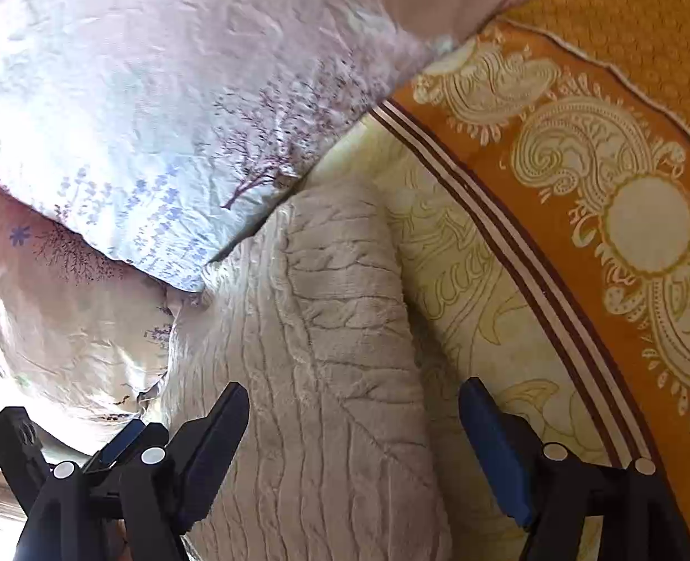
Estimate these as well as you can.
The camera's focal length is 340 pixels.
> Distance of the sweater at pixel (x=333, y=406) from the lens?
11.6 cm
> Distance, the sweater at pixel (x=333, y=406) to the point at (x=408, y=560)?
6.1 cm
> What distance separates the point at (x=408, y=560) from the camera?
8.1 cm
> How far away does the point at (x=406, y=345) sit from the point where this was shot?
11.9 cm
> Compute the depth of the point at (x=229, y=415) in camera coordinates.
9.4 cm
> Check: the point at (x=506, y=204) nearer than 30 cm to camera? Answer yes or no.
Yes
